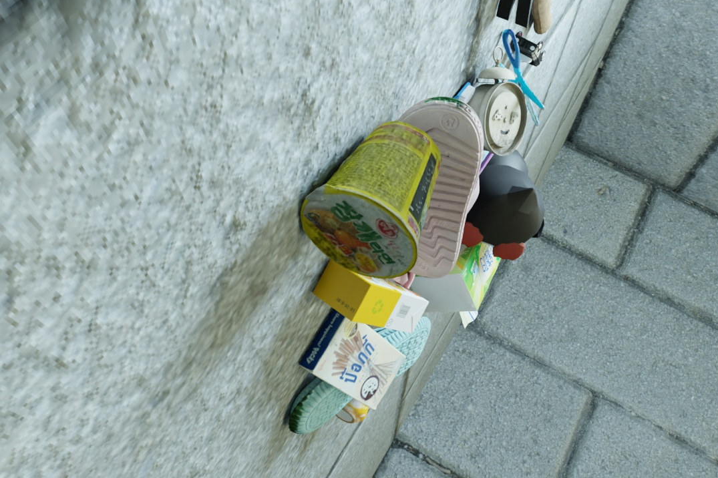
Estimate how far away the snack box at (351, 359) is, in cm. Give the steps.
Edges: (315, 335), (391, 381)
Real span across the line of sight ≈ 11.1 cm
Span in the image = sqrt((391 - 315)^2 + (381 - 335)^2) = 89 px
Focal length ≈ 610 px
Distance = focal length * real span / span in the image = 610 * 11.1 / 89 = 76.1 cm
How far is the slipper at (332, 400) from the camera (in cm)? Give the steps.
Edges: (288, 416), (430, 323)
Real span across the line of sight ≈ 23.6 cm
Span in the image = sqrt((430 - 288)^2 + (416 - 323)^2) = 170 px
Distance = focal length * real span / span in the image = 610 * 23.6 / 170 = 84.7 cm
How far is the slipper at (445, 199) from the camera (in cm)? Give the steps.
Edges: (435, 97), (448, 272)
Real span across the line of sight ≈ 18.6 cm
Span in the image = sqrt((448 - 435)^2 + (272 - 97)^2) = 175 px
Distance = focal length * real span / span in the image = 610 * 18.6 / 175 = 64.8 cm
